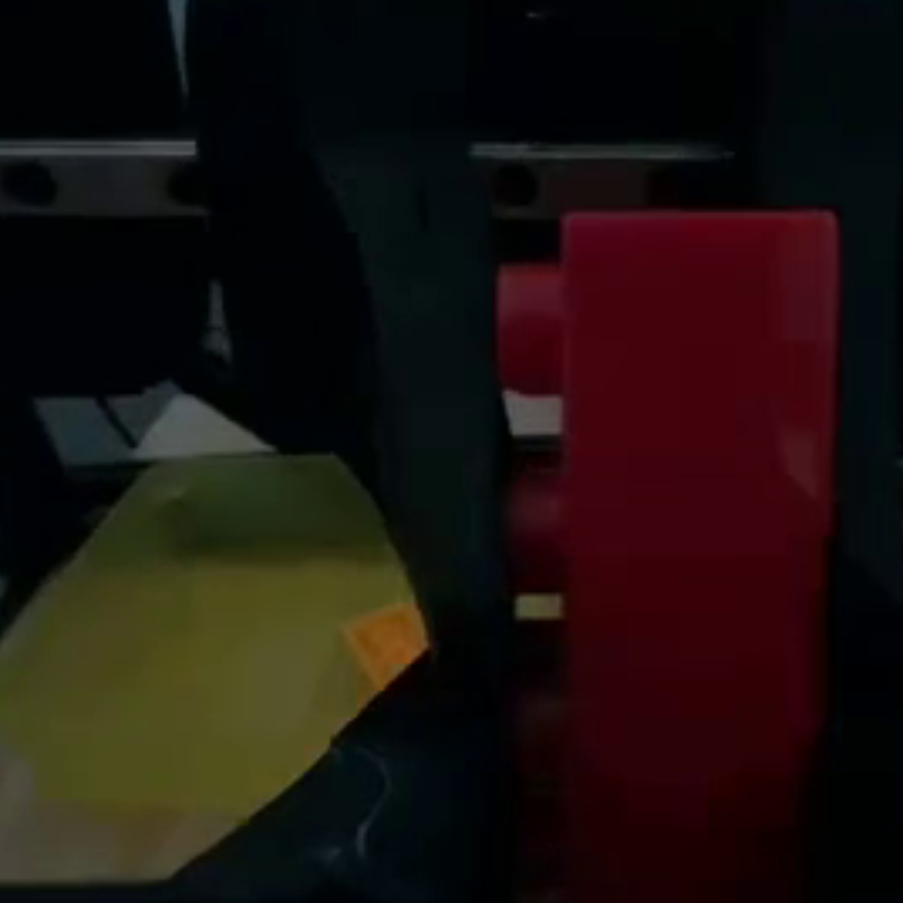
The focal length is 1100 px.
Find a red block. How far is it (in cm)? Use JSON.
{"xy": [702, 291], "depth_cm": 7.4}
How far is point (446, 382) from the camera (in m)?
0.094
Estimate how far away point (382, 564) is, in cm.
58.8
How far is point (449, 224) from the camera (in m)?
0.103
